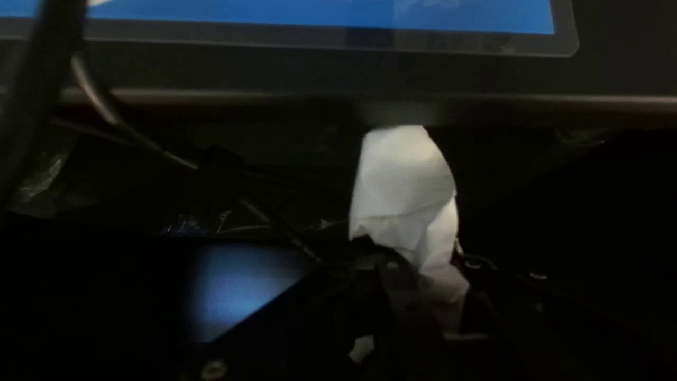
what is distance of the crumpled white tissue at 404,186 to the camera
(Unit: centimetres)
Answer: Approx. 13.2 cm
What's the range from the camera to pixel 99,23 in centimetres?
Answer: Approx. 11.6 cm
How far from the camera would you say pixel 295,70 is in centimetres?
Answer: Approx. 11.5 cm
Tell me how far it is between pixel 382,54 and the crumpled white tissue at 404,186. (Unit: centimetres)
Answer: Approx. 4.3 cm
